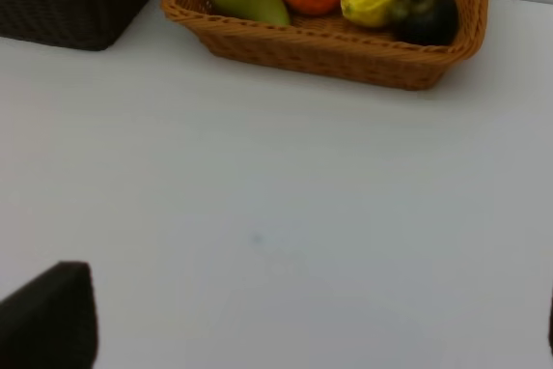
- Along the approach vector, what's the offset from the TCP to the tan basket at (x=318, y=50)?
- 16.3 inches.
